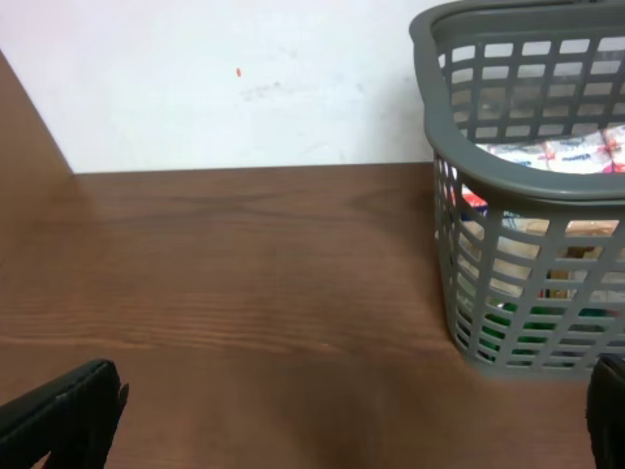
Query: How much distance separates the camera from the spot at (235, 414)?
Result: 42.2 cm
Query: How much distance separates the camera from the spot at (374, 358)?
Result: 44.8 cm
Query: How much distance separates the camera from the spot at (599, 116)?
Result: 46.3 cm
